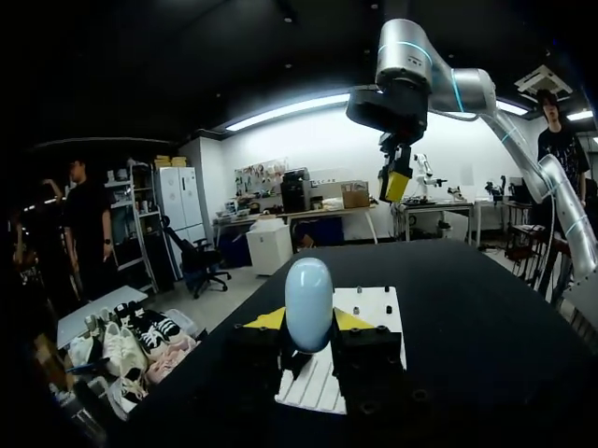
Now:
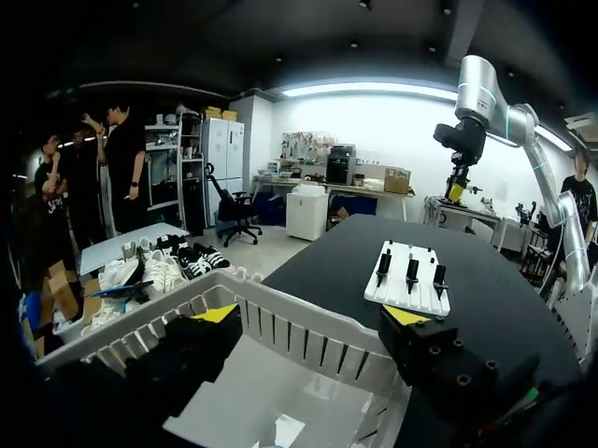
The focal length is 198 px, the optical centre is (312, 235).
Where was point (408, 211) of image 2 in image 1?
[375, 222]
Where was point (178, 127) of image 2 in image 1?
[130, 182]
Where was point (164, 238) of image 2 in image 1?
[120, 307]
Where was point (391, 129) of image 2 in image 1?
[340, 143]
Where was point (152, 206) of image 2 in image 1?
[120, 267]
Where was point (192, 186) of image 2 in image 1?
[154, 240]
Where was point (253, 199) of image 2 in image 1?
[217, 243]
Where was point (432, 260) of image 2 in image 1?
[388, 310]
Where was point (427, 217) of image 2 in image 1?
[396, 222]
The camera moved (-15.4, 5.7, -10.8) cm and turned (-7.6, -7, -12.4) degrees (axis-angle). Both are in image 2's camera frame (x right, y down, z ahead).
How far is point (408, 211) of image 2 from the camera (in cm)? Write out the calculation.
Same point in image 1: (375, 222)
Lens distortion: too large to triangulate
Depth: about 302.8 cm
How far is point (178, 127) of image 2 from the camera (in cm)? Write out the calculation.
Same point in image 1: (130, 182)
Lens distortion: too large to triangulate
Depth: about 210.1 cm
